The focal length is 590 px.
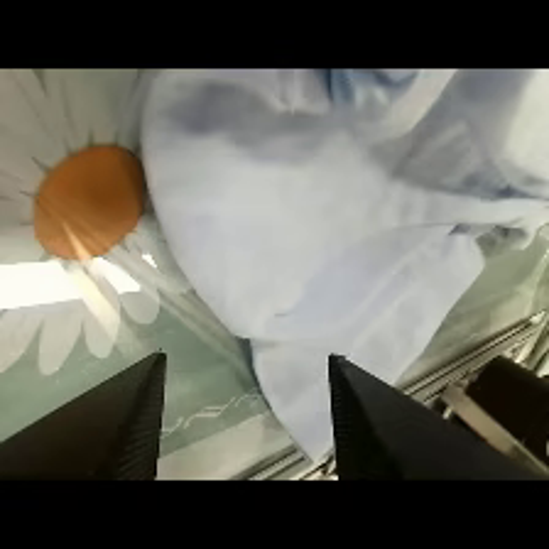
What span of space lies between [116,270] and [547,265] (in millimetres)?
586

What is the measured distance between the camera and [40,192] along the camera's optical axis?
0.566 ft

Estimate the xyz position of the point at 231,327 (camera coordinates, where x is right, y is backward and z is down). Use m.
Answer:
(-0.011, -0.267, 0.020)

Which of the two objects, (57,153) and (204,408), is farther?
(204,408)

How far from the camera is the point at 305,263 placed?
28.9 centimetres

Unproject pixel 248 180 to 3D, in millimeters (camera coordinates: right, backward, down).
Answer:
(-3, -230, -41)

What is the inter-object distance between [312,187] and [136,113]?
0.329ft

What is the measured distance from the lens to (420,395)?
536 millimetres

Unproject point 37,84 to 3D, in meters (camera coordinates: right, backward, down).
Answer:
(-0.058, -0.158, -0.054)

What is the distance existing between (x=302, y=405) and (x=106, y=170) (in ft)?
0.716

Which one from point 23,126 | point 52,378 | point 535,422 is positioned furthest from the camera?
point 535,422

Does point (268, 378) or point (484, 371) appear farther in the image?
point (484, 371)

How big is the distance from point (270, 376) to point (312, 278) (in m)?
0.059

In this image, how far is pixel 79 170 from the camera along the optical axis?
7.01 inches

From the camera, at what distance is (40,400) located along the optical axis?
21.1 cm

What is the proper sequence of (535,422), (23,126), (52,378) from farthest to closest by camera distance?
(535,422), (52,378), (23,126)

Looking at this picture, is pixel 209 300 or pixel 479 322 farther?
pixel 479 322

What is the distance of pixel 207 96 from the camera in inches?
7.80

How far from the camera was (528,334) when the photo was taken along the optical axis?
29.09 inches

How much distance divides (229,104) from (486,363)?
0.515 meters

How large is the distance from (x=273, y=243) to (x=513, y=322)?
510 mm

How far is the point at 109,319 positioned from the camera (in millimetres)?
216

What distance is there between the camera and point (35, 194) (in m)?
0.172
